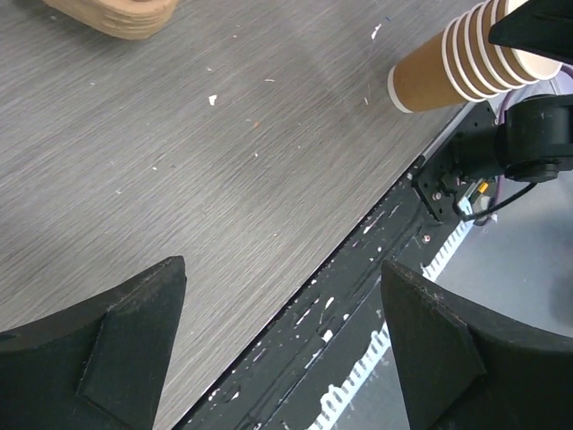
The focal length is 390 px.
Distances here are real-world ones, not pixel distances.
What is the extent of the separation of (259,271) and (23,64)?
0.803ft

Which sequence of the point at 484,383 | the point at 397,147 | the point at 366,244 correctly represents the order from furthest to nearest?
1. the point at 397,147
2. the point at 366,244
3. the point at 484,383

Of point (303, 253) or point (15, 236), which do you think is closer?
point (15, 236)

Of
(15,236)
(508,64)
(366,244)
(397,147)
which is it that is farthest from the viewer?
(397,147)

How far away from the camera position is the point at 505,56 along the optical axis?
33.1cm

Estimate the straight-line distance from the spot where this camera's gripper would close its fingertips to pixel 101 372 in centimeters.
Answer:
7.9

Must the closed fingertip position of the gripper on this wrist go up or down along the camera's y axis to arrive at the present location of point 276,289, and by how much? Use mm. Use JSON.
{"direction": "down", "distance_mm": 52}

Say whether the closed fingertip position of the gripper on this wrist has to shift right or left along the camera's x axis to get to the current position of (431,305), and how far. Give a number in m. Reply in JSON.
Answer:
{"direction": "right", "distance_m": 0.038}

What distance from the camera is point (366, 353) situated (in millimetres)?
417

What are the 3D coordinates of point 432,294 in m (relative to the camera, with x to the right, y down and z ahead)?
(0.038, 0.021, 0.100)

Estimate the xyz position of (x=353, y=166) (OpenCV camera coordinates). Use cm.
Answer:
(7.3, -5.4, 42.6)

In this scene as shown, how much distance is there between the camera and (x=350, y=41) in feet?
1.42

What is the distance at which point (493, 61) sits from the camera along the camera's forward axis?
34.1 centimetres

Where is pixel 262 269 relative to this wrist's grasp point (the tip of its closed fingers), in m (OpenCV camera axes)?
(-0.020, 0.032, 0.213)

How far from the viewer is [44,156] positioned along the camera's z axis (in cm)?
27.9

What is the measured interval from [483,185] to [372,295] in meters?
0.25

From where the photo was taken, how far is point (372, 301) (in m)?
0.42

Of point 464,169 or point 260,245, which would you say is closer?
point 260,245

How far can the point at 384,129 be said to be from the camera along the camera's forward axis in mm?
453

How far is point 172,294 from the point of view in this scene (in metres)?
0.13

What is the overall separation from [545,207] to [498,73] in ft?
1.24

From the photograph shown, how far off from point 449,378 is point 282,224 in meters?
0.30

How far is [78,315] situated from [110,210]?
23.4 centimetres

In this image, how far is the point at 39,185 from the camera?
27.7 cm

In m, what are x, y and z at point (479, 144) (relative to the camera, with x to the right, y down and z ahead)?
(0.235, -0.085, 0.467)

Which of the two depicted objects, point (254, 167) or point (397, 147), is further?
point (397, 147)

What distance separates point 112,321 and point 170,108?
0.898 ft
